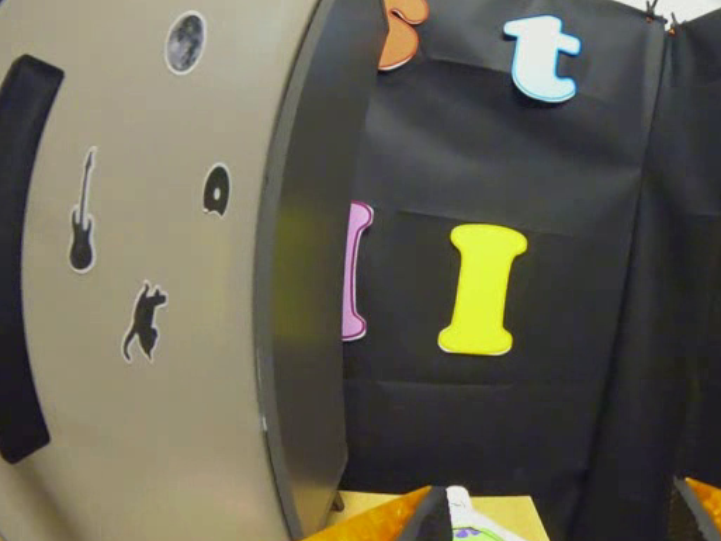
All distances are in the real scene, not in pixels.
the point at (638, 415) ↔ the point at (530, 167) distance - 66.1 centimetres
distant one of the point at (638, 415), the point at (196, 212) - The point at (638, 415)
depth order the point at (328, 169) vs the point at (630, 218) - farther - The point at (630, 218)
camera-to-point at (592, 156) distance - 85.2 centimetres
